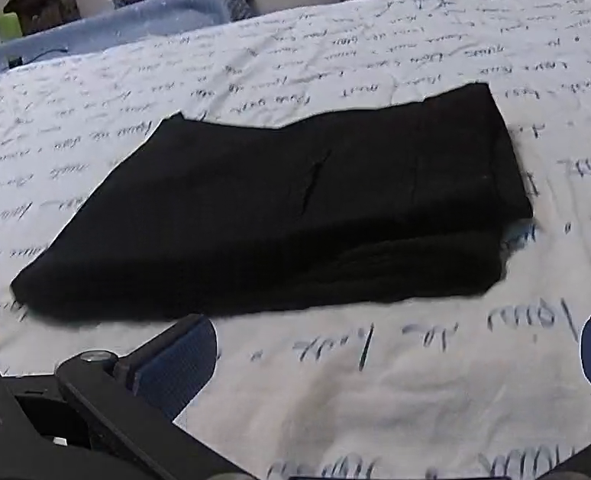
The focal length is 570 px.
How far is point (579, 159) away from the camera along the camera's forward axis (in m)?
0.315

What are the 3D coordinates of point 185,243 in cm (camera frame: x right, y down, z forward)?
(-6.1, 0.3, 31.1)

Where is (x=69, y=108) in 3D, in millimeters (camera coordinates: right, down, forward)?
(-283, -152, 649)

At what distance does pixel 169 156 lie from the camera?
425 mm

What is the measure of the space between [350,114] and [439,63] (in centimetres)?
14.4

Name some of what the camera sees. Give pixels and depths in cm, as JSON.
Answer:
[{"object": "pants", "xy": [293, 209], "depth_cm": 31.8}]

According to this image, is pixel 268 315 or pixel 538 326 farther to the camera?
pixel 268 315

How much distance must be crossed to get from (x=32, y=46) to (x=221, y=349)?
1.536 metres

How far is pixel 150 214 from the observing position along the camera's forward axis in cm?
35.4

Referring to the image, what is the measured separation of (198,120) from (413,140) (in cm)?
20.8

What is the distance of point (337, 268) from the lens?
0.906 ft

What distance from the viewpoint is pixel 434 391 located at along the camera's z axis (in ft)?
0.675

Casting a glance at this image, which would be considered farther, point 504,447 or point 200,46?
point 200,46

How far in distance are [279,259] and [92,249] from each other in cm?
12.1

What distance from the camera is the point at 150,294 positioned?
0.996 feet

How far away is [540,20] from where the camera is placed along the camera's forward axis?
55.2 cm

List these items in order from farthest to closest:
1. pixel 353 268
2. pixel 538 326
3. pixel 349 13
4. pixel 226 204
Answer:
1. pixel 349 13
2. pixel 226 204
3. pixel 353 268
4. pixel 538 326

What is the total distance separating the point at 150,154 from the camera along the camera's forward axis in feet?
1.454
